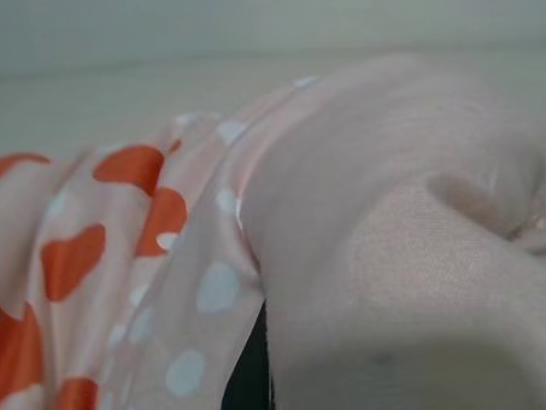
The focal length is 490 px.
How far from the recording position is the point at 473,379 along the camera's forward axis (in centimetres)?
6.5

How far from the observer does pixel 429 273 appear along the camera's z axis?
0.221ft

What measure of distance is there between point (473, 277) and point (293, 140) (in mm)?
63

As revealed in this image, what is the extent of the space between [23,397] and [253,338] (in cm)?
9.2

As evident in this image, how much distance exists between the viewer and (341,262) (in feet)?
0.22

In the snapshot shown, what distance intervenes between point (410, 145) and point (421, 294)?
3.0 cm

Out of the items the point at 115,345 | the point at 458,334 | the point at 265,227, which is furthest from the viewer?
the point at 115,345

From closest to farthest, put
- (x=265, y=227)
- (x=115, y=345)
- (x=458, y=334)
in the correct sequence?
1. (x=458, y=334)
2. (x=265, y=227)
3. (x=115, y=345)

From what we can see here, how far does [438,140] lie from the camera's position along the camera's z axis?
0.289ft

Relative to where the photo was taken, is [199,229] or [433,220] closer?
[433,220]

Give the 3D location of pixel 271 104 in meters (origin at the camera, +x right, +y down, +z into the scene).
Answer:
(0.000, -0.030, 0.150)

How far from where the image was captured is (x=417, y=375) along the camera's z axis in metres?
0.07

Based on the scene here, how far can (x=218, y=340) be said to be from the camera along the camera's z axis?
9.4 centimetres

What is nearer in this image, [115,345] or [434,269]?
[434,269]

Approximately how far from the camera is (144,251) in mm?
152

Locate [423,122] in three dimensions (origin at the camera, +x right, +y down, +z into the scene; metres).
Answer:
(0.030, -0.016, 0.097)

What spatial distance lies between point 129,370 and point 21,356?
1.76 inches

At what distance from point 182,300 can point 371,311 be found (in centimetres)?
5.4

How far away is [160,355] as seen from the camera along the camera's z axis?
102 millimetres

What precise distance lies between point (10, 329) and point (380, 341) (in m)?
0.12

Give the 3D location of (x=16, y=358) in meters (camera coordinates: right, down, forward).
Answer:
(-0.073, 0.043, 0.136)

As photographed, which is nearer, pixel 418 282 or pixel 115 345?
pixel 418 282

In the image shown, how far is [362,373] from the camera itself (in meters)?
0.07
